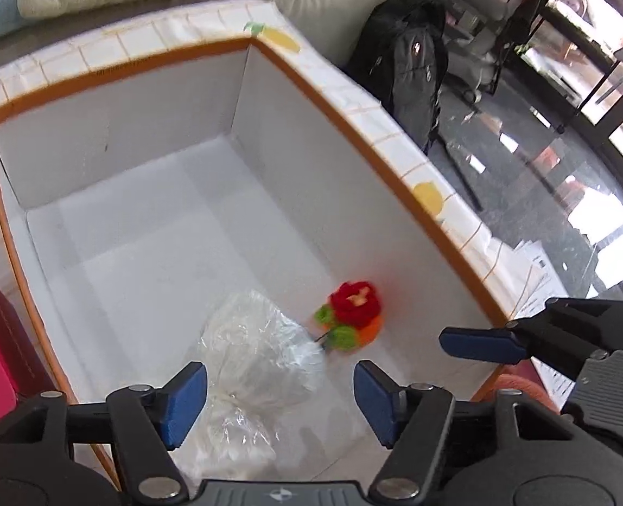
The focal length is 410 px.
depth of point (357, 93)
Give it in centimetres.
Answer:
Maybe 50.0 centimetres.
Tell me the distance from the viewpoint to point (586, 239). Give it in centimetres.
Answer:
That's 133.2 centimetres.
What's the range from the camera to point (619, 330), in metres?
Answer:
About 0.139 metres from the camera.
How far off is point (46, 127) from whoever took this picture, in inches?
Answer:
8.8 inches.
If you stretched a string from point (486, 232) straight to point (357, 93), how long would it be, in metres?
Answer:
My estimate is 0.239 metres.
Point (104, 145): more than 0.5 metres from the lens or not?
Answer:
No.
